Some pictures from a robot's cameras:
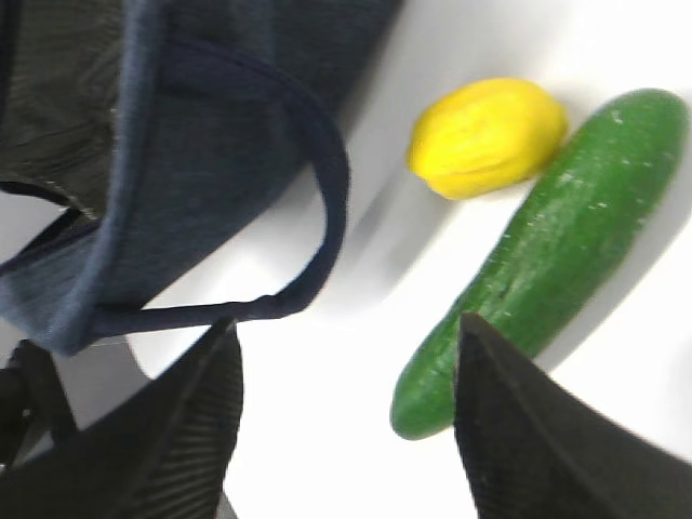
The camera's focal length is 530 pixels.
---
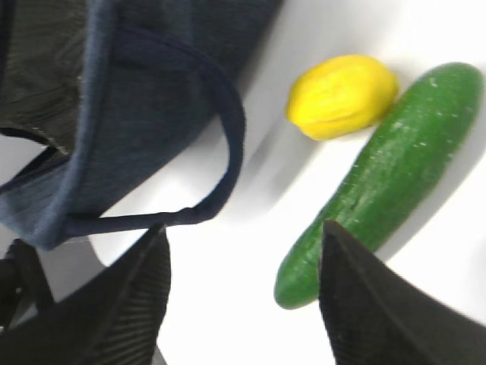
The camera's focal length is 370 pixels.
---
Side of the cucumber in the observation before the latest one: right.
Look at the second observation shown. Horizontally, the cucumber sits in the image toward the right.
